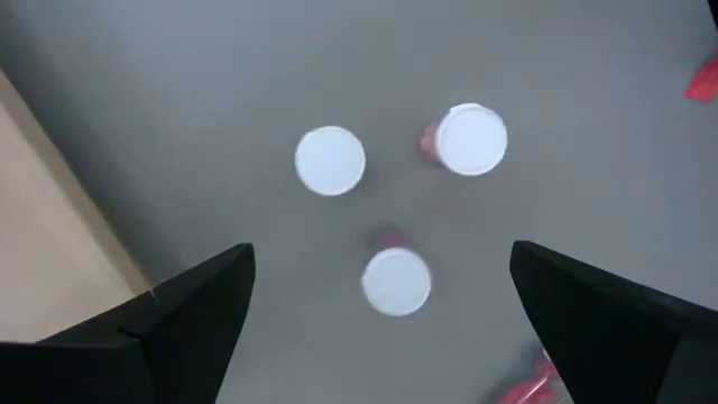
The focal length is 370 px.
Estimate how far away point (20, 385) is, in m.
0.04
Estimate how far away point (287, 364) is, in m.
0.22
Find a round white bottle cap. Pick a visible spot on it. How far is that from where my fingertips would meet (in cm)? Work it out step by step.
Where the fingertips would meet: pixel (393, 265), depth ≈ 10.9 cm
Round white bottle cap: pixel (472, 139), depth ≈ 13.7 cm
Ahead = object depth - fingertip depth = 13.7 - 10.9 = 2.8 cm
Right of the fingertips ≈ 3.3 cm
Down from the fingertips ≈ -4.2 cm
Straight-line distance = sqrt(ahead^2 + right^2 + down^2) = sqrt(2.8^2 + 3.3^2 + (-4.2)^2) = 6.0 cm
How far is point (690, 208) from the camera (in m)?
0.20
